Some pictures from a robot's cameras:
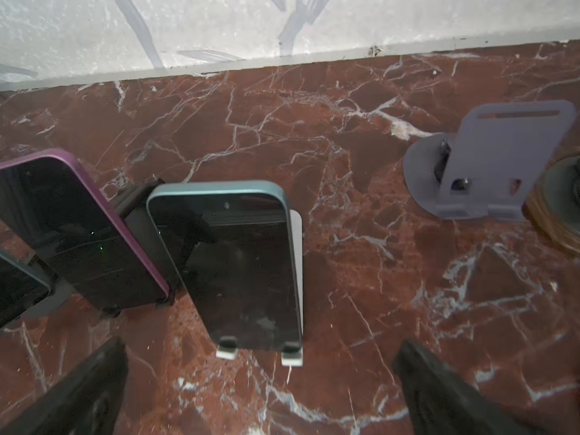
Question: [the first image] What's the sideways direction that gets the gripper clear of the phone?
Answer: right

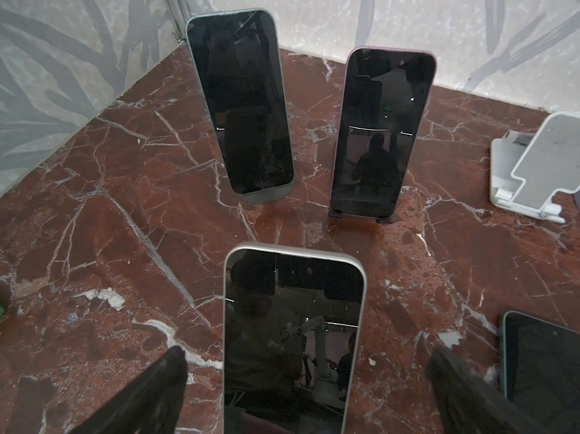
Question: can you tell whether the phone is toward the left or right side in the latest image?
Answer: right

